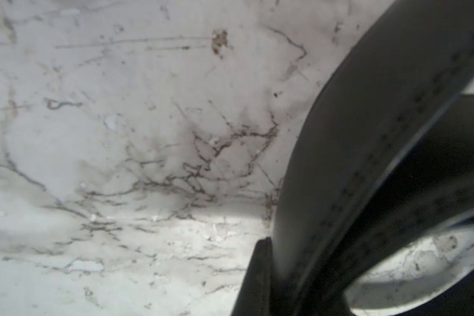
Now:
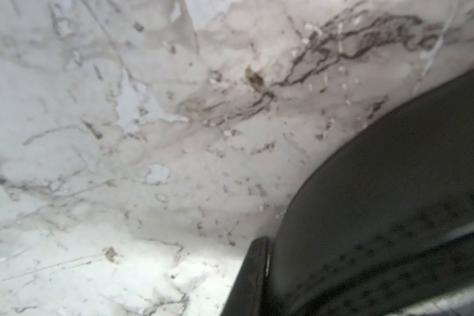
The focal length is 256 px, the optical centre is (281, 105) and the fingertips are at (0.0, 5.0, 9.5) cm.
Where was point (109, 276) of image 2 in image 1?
[201, 77]
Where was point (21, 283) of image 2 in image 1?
[80, 58]
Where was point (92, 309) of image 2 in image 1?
[154, 125]
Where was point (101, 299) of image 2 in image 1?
[172, 110]
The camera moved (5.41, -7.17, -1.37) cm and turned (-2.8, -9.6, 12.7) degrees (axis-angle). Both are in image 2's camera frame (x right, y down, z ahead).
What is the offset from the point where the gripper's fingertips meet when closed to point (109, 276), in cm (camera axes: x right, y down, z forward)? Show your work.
Match in image 1: (201, 77)
Lens distortion: small
With the camera's turn undone = (201, 77) rotated by (2.8, 9.6, -12.7) degrees = (240, 79)
Disparity in y = 79 - 276 = -197 px
Pixels from centre = 79 - 105 = -26 px
Depth = (focal length * move down - pixels from centre * move ahead) / disparity = (256 * (-7.17) - (-26) * (-1.37)) / (-197) = (-1835.52 - 35.62) / (-197) = -1871.14 / (-197) = 9.5 cm
Right of the camera ~ -6.5 cm
Down from the camera ~ 6.0 cm
From the fingertips = (right, down, depth) - fingertips = (-6.5, 6.0, 9.5) - (0.0, 5.0, 9.5) = (-6.5, 1.0, 0.0) cm
Between the fingers? no
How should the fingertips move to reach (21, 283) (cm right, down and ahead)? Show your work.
Match in image 1: (80, 58)
Lens distortion: small
With the camera's turn undone = (80, 58) rotated by (2.8, 9.6, -12.7) degrees = (135, 87)
Disparity in y = 87 - 283 = -196 px
Pixels from centre = 87 - 105 = -18 px
Depth = (focal length * move down - pixels from centre * move ahead) / disparity = (256 * (-7.17) - (-18) * (-1.37)) / (-196) = (-1835.52 - 24.66) / (-196) = -1860.18 / (-196) = 9.5 cm
Right of the camera ~ -9.7 cm
Down from the camera ~ 6.2 cm
From the fingertips = (right, down, depth) - fingertips = (-9.7, 6.2, 9.5) - (0.0, 5.0, 9.5) = (-9.7, 1.2, 0.0) cm
Between the fingers? no
